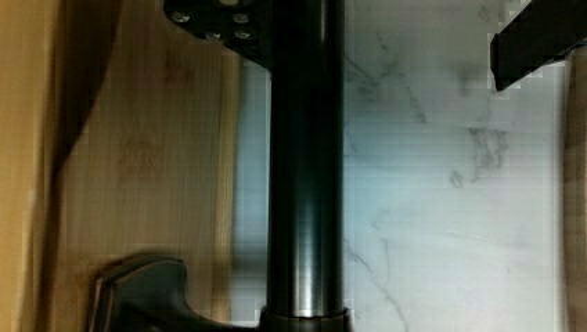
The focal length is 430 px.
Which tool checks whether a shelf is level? A spirit level
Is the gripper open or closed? Open, as far as visible
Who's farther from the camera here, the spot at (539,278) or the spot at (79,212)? the spot at (539,278)
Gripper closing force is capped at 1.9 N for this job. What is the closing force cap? The closing force is capped at 1.9 N.
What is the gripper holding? The gripper does not appear to be holding anything clearly, though a black tube runs between its visible parts.
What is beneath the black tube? A white marbled surface
